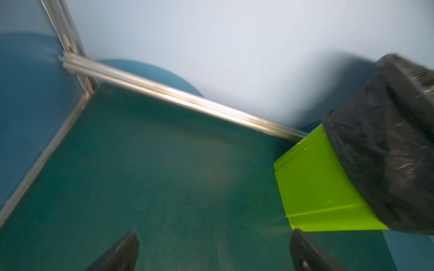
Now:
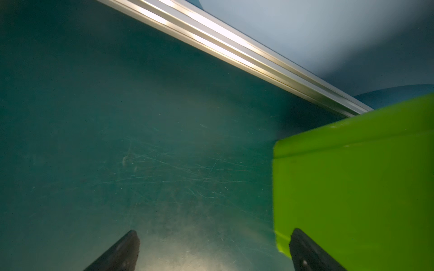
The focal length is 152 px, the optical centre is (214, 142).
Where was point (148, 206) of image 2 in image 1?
[179, 184]
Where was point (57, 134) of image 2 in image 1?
[139, 147]
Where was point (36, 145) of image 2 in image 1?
[131, 151]
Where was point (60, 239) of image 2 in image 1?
[137, 195]
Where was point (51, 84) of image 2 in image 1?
[139, 127]
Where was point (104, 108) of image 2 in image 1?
[159, 136]
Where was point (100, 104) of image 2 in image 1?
[157, 134]
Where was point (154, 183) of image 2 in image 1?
[182, 172]
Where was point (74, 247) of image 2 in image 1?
[142, 199]
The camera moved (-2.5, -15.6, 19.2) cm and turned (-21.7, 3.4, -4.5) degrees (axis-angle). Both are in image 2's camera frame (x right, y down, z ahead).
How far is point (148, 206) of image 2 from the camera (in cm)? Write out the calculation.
Same point in image 1: (179, 184)
Lens distortion: small, but non-square pixels can throw off triangulation
Estimated depth ≈ 23.5 cm
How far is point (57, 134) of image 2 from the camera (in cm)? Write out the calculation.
Same point in image 1: (139, 147)
Lens distortion: small
Corrected for the turn = (139, 147) rotated by (21.7, -3.4, 4.5) degrees = (124, 79)
Disparity in x = 124 − 57 = 67 px
Pixels from centre = 124 − 214 = -90 px
Depth = (focal length × move right − pixels from centre × move ahead) / disparity = (152 × (-2.5) − (-90) × 19.2) / 67 = (-380 − (-1728)) / 67 = 1348 / 67 = 20.1 cm
